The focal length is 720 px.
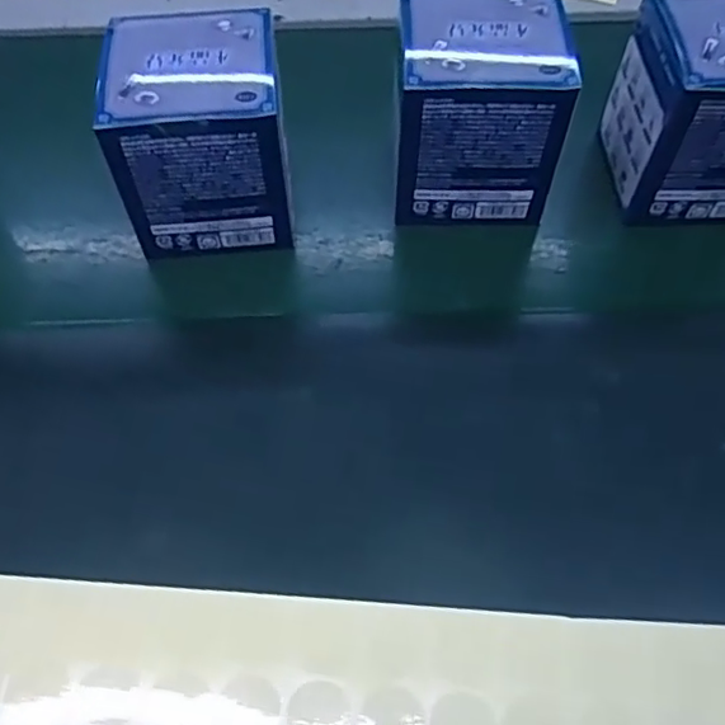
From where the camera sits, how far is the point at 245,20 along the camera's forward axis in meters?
0.350

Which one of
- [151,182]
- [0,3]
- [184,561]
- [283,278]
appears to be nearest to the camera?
[184,561]

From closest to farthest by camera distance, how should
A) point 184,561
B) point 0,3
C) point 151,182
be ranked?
point 184,561, point 151,182, point 0,3

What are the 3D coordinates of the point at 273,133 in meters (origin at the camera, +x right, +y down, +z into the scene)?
(-0.041, -0.105, 0.328)

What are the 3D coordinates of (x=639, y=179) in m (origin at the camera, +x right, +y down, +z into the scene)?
(0.147, -0.097, 0.383)

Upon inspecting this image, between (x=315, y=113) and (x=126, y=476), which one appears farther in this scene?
(x=315, y=113)

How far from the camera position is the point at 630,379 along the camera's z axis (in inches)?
13.98

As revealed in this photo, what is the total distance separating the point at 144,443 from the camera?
336 mm

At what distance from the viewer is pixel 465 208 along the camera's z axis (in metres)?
0.392

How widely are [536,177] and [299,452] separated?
7.29 inches

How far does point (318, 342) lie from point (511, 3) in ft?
0.636

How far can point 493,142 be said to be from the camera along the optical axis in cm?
35.2

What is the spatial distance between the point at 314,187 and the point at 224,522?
311mm

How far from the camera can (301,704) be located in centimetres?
28.1

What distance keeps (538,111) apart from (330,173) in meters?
0.233

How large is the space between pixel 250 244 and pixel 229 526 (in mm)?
153

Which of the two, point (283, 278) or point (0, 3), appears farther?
point (0, 3)

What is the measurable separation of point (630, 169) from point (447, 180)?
10.5 cm

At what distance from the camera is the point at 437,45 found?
13.25 inches

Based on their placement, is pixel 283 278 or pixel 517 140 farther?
pixel 283 278

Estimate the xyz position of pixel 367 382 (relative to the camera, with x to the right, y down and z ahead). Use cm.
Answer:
(0.2, 1.0, 35.4)

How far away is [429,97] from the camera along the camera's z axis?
1.086ft

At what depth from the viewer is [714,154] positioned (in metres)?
0.359
